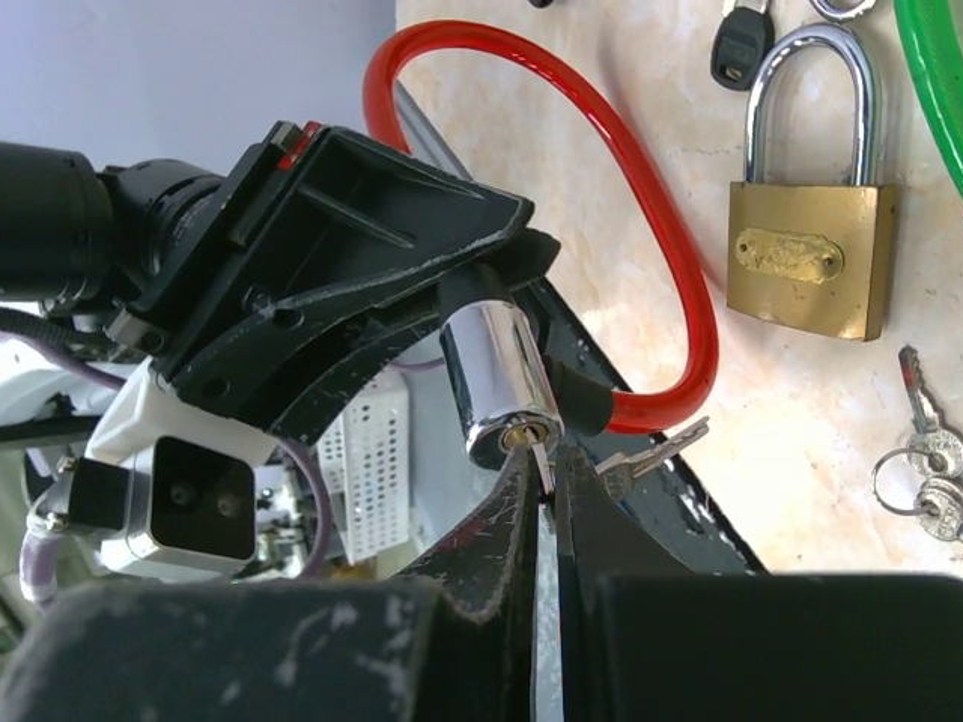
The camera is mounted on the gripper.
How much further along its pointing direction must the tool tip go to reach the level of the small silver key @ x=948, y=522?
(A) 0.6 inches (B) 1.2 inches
A

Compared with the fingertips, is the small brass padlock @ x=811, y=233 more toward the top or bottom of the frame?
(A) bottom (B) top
B

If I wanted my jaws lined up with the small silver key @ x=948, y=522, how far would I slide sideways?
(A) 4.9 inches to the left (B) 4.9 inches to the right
B

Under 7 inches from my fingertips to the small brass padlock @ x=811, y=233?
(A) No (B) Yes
B

